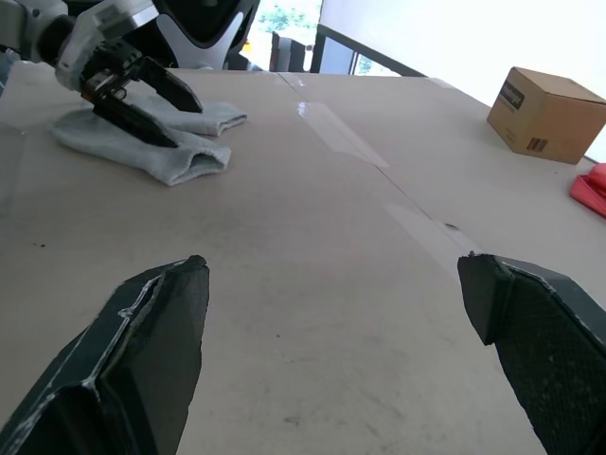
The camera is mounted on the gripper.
* **Euclidean distance the point at x=538, y=304 to the point at x=291, y=105 (inches):** 20.9
* **the point at x=547, y=185 vs the point at x=188, y=150 depth delta (inches):** 4.4
* **which farther the point at x=559, y=354 vs the point at x=291, y=105:** point at x=291, y=105
* **the point at x=572, y=349 depth value (inches):** 2.5
* **sensor-to-point at x=213, y=190 distance (inches):** 13.4
* **depth at the point at x=538, y=304 (inches):** 2.8
* **distance from the point at x=213, y=190 to the point at x=547, y=185 (inches):** 16.5
